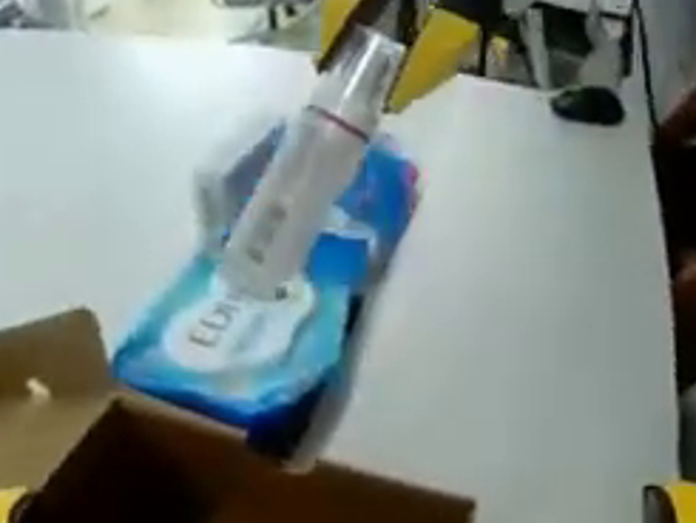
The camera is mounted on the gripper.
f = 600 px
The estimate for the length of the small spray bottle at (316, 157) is 12.2 cm.
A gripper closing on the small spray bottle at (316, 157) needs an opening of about 3.1 cm.
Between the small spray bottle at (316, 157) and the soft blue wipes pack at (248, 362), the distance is 13.7 cm.
